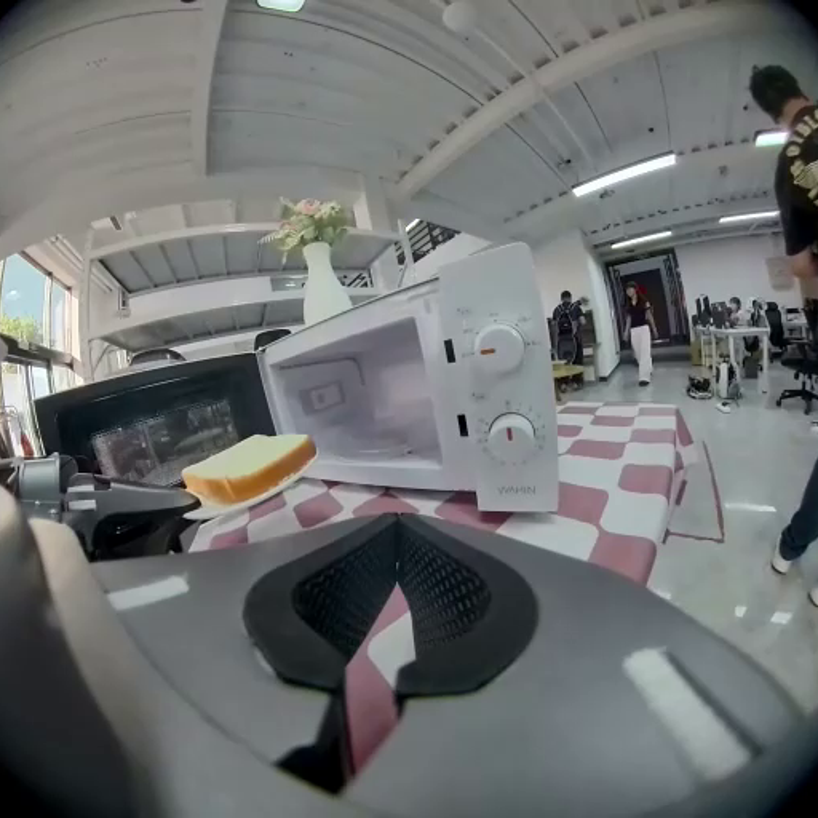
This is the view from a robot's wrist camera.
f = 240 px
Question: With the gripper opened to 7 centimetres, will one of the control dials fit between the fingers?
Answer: Yes

